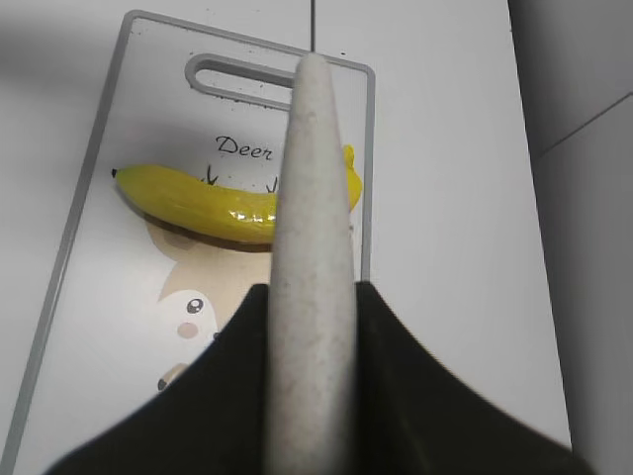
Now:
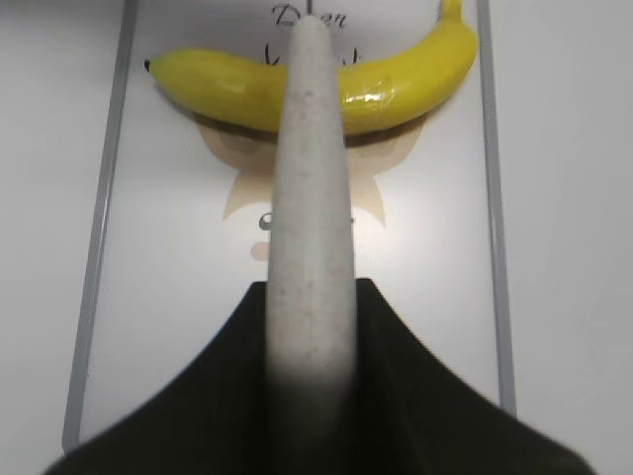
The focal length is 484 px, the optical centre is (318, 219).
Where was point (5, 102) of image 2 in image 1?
out of view
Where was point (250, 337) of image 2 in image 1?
on the gripper
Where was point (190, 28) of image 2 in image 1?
[148, 145]
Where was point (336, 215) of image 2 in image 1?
moved
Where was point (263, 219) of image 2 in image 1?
[191, 303]
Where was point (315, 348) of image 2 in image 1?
moved
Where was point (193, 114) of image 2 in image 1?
[144, 214]
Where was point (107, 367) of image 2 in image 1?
[44, 421]
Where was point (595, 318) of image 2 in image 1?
hidden
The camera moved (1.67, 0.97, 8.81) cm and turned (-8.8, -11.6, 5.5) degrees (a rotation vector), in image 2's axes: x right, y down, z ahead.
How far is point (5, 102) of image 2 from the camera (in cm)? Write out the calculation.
Match in image 1: out of view, so can't triangulate
Depth ≈ 29.2 cm
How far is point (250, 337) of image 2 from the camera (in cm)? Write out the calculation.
Match in image 1: it moves with the camera, so can't triangulate
Depth ≈ 9.1 cm
